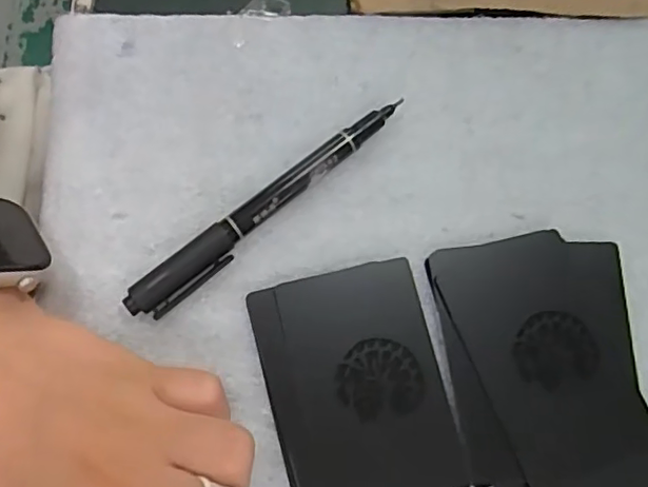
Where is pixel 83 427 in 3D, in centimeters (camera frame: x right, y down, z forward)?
(-7.4, 5.6, 18.3)

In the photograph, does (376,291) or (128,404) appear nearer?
(128,404)

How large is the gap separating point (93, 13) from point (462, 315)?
7.61 inches

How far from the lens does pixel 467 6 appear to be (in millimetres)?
263

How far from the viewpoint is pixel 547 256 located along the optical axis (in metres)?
0.250

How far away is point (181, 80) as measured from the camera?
9.52 inches

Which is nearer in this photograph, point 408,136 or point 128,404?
point 128,404

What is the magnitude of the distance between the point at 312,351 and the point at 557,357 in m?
0.092

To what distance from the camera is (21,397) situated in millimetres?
181

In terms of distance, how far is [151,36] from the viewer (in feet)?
0.794

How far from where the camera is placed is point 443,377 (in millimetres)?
236

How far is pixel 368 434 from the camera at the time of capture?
23.0 centimetres

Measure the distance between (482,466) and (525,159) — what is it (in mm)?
120

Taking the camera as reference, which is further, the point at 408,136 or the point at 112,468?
the point at 408,136

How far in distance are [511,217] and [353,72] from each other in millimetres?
87

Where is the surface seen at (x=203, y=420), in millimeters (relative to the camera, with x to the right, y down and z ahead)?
(-39, 57, 197)

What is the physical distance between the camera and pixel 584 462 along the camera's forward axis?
239mm

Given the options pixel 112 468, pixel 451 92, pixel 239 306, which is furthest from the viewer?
pixel 451 92

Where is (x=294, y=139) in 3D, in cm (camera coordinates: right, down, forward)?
(-1.2, -4.2, 24.1)

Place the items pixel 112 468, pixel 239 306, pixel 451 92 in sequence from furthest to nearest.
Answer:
pixel 451 92, pixel 239 306, pixel 112 468

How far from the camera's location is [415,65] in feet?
0.840

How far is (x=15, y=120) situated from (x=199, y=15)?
0.657 feet

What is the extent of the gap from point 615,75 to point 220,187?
0.174 m
